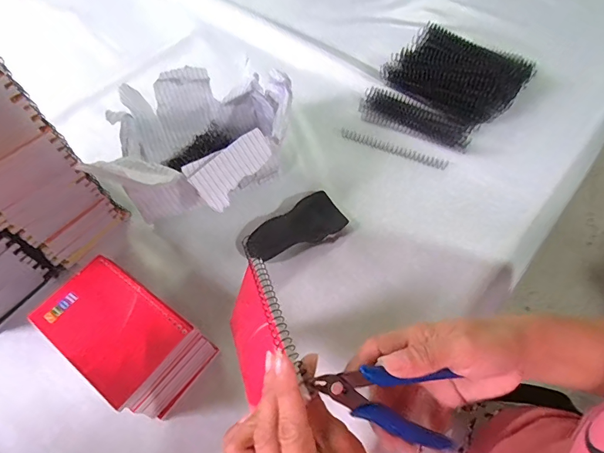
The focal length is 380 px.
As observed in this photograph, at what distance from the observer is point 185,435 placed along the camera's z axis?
1.184ft

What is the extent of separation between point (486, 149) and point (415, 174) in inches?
4.08

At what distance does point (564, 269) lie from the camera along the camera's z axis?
121.6 cm

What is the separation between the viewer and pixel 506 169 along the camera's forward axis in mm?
485

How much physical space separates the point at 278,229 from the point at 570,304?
115.6cm

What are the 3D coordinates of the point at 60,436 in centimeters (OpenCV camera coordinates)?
(-22.6, 19.7, 37.2)

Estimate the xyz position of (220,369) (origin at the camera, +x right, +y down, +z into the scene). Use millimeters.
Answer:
(-81, 143, 387)

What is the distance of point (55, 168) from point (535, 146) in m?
0.58

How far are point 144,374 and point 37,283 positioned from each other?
21.8 centimetres

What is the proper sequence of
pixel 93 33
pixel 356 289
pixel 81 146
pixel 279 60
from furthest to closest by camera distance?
1. pixel 93 33
2. pixel 279 60
3. pixel 81 146
4. pixel 356 289

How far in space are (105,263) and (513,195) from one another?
0.47 meters

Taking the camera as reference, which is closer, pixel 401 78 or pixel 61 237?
pixel 61 237

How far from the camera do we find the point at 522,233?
0.44m

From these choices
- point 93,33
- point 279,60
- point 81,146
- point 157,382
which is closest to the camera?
point 157,382

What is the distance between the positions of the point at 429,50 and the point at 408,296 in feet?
1.23

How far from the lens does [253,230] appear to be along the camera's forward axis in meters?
0.46

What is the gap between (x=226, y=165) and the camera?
0.40 meters

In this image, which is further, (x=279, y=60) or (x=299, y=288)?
(x=279, y=60)

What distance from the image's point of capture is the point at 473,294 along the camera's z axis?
1.332ft

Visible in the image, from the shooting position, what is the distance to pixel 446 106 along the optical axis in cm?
53.8

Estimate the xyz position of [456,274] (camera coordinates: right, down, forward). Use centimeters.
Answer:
(17.3, 5.4, 42.1)

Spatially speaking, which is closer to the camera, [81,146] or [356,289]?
[356,289]

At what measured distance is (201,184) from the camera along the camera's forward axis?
39.7 centimetres
